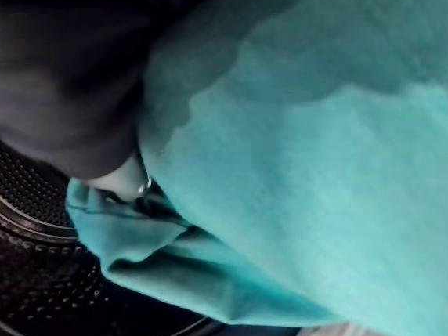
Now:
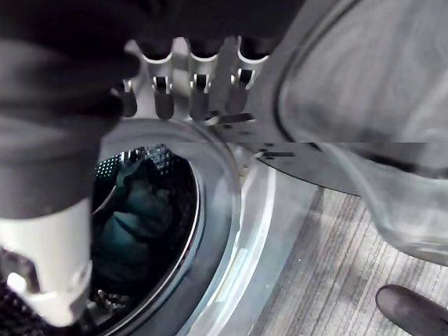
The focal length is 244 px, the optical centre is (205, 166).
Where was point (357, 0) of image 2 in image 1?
moved
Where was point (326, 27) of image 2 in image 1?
moved
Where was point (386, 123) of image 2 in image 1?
moved
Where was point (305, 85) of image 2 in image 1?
moved
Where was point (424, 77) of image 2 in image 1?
moved
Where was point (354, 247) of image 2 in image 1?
moved
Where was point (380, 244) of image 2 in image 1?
moved
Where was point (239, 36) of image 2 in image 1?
moved
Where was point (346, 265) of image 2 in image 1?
moved
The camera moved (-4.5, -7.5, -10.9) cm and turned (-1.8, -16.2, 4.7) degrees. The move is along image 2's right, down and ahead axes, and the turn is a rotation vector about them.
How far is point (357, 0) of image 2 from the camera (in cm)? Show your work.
Match in image 1: it moved, so can't triangulate
Depth ≈ 4.2 cm
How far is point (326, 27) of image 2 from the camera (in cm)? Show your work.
Match in image 1: it moved, so can't triangulate
Depth ≈ 4.8 cm
